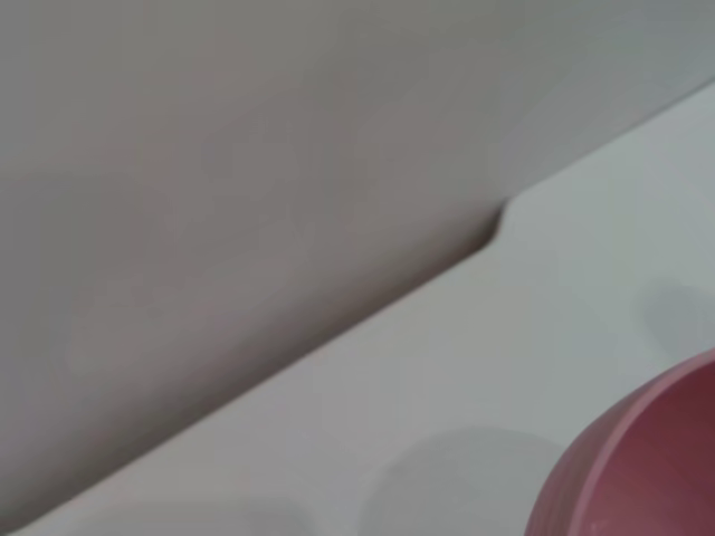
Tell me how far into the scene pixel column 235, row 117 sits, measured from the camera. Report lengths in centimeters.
26.1
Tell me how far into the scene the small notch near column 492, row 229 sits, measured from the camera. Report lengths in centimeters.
47.8
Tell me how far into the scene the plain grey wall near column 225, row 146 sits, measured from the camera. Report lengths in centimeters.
26.6
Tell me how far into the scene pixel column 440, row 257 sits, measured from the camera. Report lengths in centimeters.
45.3
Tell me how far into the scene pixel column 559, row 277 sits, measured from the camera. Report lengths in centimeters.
41.4
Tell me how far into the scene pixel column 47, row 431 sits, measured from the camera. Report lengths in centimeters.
30.5
